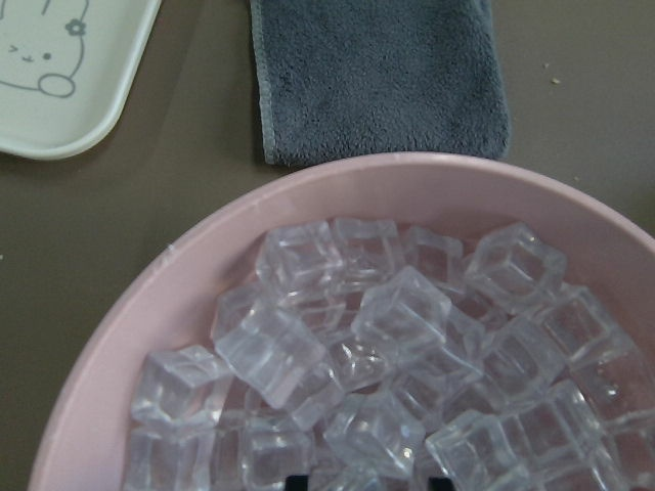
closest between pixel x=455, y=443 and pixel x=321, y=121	Pixel x=455, y=443.
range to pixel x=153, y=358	5.9 inches.
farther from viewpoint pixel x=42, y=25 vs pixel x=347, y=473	Pixel x=42, y=25.
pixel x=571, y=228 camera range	5.7 inches.
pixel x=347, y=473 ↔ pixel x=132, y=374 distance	3.0 inches.
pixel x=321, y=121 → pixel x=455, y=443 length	6.0 inches.
